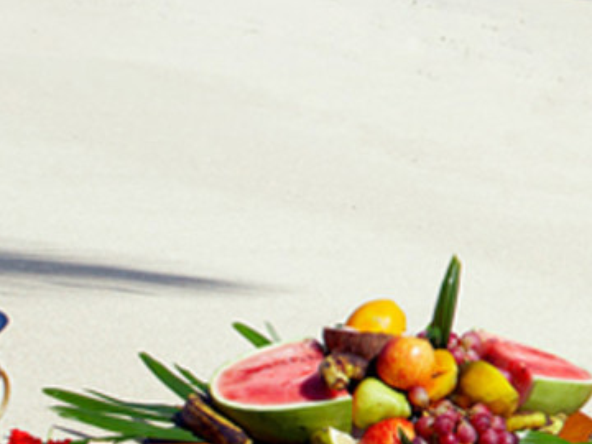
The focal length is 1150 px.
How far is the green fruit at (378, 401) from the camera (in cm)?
248.6
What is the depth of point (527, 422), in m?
2.607
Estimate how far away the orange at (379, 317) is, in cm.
266.0
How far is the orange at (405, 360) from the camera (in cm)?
248.8
